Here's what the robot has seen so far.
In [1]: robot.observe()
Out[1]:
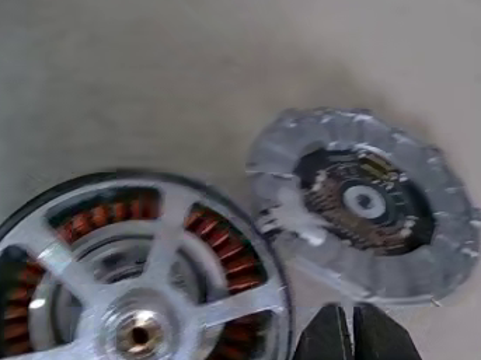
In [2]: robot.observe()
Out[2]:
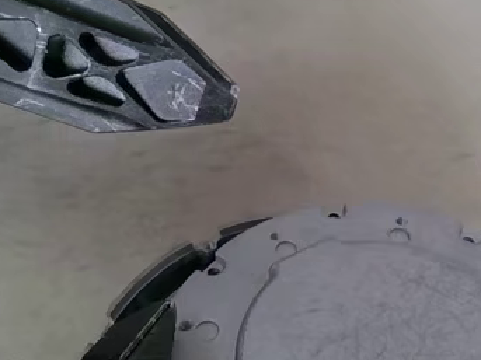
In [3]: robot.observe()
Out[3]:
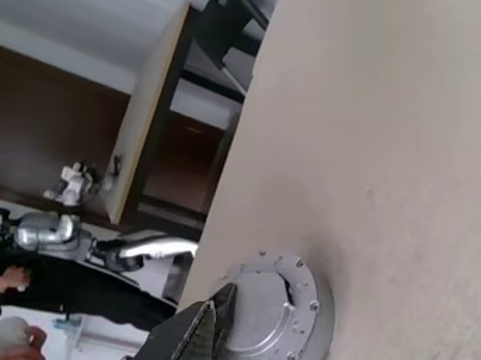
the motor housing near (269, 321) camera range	344 mm
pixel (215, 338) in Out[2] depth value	99 mm
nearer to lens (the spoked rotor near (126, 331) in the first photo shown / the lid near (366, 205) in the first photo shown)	the spoked rotor
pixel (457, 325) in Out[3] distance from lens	245 mm
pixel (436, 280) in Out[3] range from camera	270 mm
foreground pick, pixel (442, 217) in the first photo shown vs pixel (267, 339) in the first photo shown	pixel (267, 339) in the first photo shown
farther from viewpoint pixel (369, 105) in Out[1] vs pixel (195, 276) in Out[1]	pixel (369, 105) in Out[1]
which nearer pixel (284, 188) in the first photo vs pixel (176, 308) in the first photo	pixel (176, 308) in the first photo
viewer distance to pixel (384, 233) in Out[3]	328 mm
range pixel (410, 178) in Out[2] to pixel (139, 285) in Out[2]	110 mm
